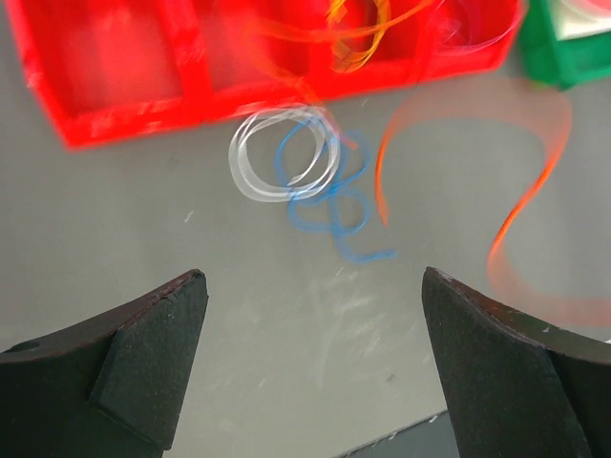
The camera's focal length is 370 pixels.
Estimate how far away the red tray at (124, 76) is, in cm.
36.6
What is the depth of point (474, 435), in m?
0.099
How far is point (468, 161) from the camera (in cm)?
46.8
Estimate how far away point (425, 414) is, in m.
0.428
